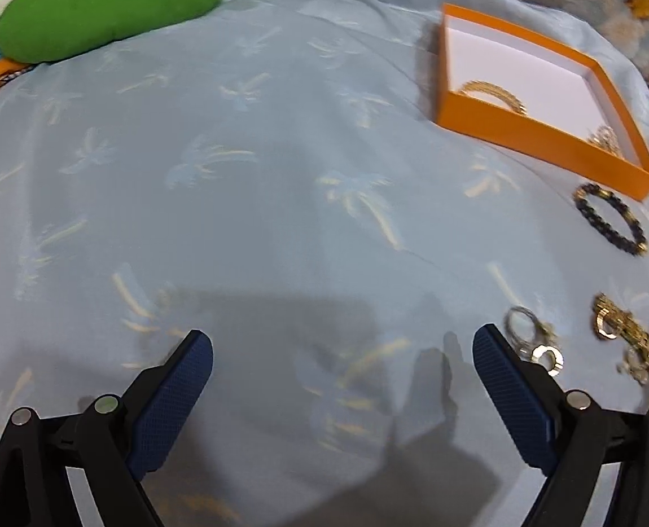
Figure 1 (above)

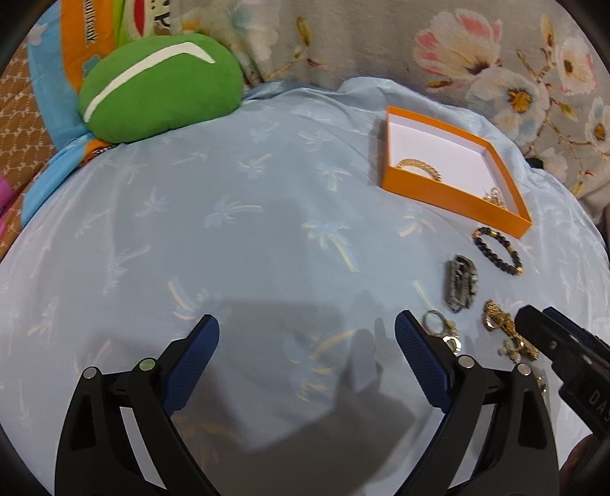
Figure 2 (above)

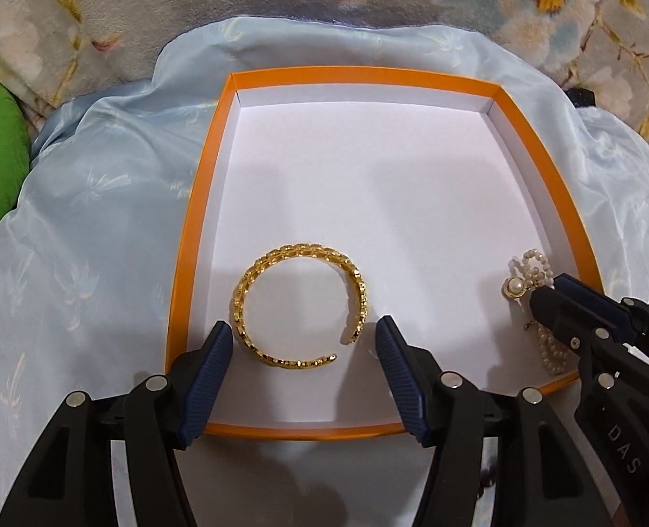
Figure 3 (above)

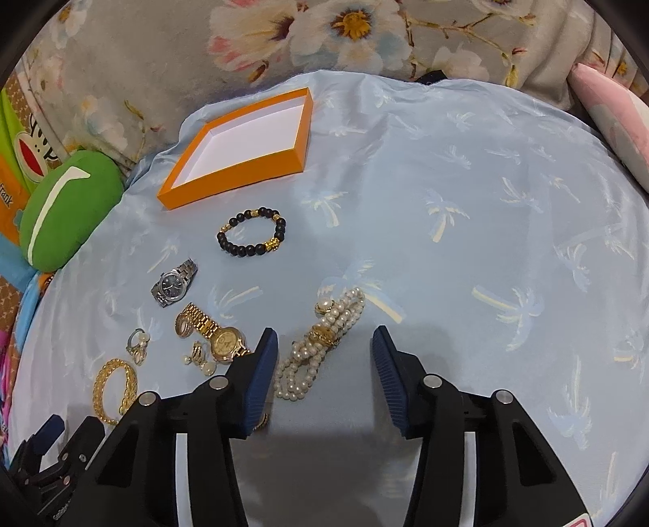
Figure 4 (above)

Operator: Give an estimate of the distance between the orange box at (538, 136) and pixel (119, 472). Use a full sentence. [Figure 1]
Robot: The 3D distance between the orange box at (538, 136) and pixel (119, 472) comes to 26.8 centimeters.
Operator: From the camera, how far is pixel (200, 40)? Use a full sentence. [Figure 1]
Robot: The range from the camera to pixel (200, 40) is 26.6 centimeters.
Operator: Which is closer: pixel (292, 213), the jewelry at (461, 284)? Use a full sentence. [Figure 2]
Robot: Between pixel (292, 213) and the jewelry at (461, 284), the one that comes first in depth is the jewelry at (461, 284).
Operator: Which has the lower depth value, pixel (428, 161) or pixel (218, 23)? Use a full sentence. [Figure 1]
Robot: Between pixel (428, 161) and pixel (218, 23), the lens is nearest to pixel (428, 161).
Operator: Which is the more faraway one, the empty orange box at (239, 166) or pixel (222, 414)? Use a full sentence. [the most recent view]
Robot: As for the empty orange box at (239, 166) and pixel (222, 414), the farther away is the empty orange box at (239, 166).
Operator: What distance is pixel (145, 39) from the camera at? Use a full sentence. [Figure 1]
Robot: The distance from the camera to pixel (145, 39) is 27.4 centimeters.
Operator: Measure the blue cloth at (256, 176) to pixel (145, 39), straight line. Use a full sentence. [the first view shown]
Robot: The straight-line distance between the blue cloth at (256, 176) and pixel (145, 39) is 26.4 centimeters.
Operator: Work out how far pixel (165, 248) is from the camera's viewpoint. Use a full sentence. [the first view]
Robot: Pixel (165, 248) sits 14.4 centimeters from the camera.
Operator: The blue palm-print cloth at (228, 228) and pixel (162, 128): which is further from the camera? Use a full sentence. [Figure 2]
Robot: Between the blue palm-print cloth at (228, 228) and pixel (162, 128), the one lying at greater depth is pixel (162, 128).
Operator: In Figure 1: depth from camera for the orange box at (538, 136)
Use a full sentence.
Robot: By my estimate, the orange box at (538, 136) is 19.5 centimeters from the camera.
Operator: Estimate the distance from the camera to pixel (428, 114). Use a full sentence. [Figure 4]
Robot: Pixel (428, 114) appears at a camera distance of 28.4 centimeters.
